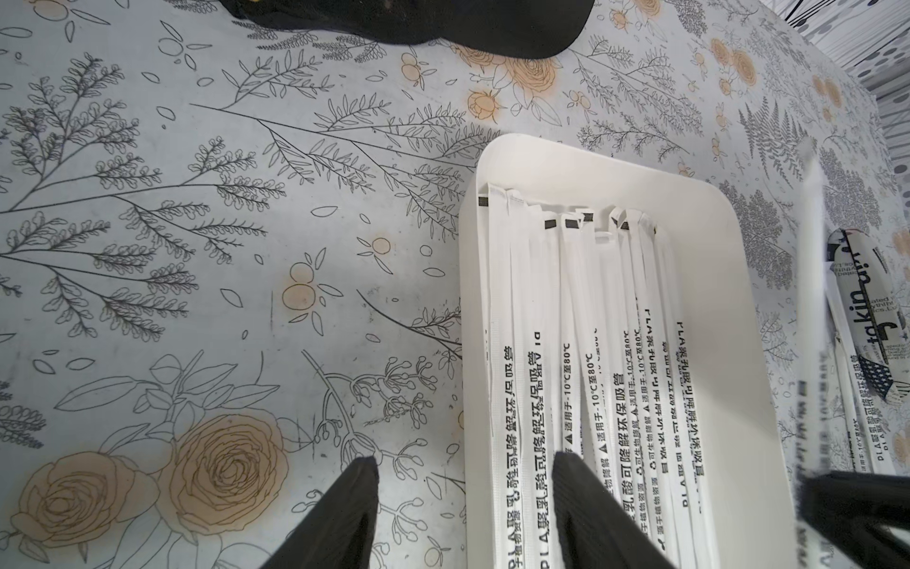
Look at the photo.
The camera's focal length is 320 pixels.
Is the storage box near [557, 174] positioned to the left or right of the gripper in this frame?
Answer: I'd say right.
Fingertips to the black cap near [516, 28], what's the distance? Use millimeters.
Answer: 225 mm away.
How far does the hand need to go straight ahead to be even with the storage box? Use millimeters.
Answer: About 116 mm.
My camera shows the storage box; should I move up or down in this frame to point straight at it?
Answer: Up from the camera's view.
